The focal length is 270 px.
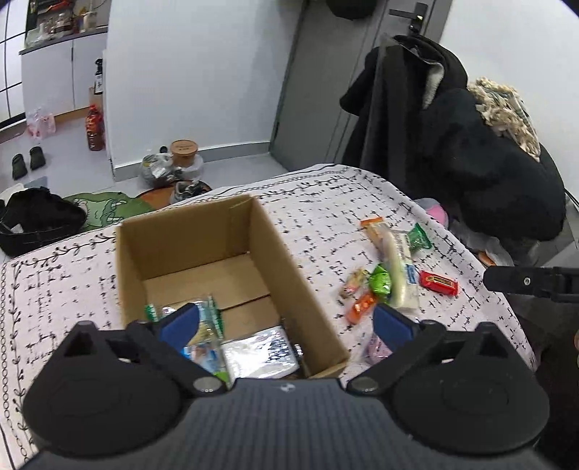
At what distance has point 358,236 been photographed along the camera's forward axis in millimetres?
426

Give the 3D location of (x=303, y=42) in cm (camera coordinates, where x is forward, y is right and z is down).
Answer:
(111.1, 8.9, -103.0)

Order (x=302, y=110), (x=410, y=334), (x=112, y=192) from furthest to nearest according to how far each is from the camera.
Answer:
(x=302, y=110), (x=112, y=192), (x=410, y=334)

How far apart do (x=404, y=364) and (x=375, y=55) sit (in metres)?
0.801

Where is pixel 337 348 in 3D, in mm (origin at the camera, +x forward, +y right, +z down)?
(195, 40, 83)

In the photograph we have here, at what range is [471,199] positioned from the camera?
42.7cm

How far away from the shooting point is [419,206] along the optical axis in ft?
1.476

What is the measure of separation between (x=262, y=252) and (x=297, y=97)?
1253 mm

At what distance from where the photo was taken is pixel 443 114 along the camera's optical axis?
0.429m

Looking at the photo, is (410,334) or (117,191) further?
(117,191)

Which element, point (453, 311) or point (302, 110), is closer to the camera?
point (453, 311)

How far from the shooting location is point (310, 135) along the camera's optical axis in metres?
1.294

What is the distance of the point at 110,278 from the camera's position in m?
0.290

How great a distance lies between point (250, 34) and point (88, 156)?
3.700 ft

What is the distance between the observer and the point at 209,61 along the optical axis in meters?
1.020

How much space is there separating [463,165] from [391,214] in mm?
174

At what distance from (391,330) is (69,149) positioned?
1.943 meters

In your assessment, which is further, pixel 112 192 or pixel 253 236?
pixel 112 192

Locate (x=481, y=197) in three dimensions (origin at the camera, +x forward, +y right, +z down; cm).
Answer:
(41.7, 37.8, -8.5)

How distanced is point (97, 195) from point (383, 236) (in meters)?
1.231

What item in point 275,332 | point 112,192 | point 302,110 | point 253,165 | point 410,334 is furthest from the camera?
point 253,165

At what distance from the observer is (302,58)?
45.64 inches

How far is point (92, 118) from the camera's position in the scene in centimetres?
112.0
